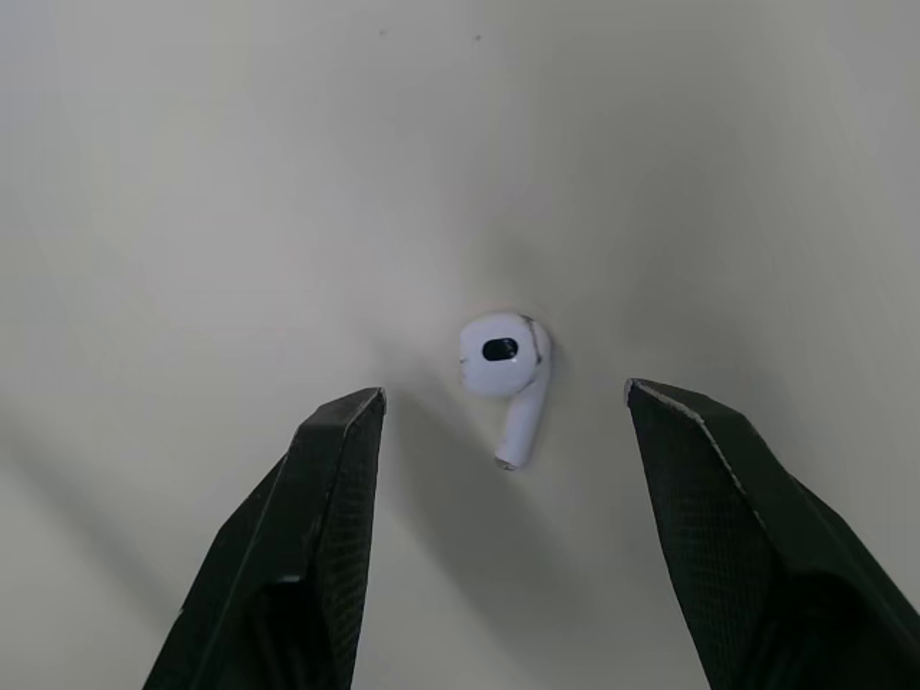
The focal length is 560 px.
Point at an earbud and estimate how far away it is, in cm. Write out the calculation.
Pixel: (506, 348)
Endpoints: (506, 314), (506, 469)
Apparent size = 469 − 314 = 155 px
True size ≈ 3.2 cm
Distance from the camera = focal length × true size / apparent size = 560 × 3.2 / 155 = 11.6 cm
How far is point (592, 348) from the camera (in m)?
0.11
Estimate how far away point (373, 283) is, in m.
0.11
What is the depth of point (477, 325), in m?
0.11
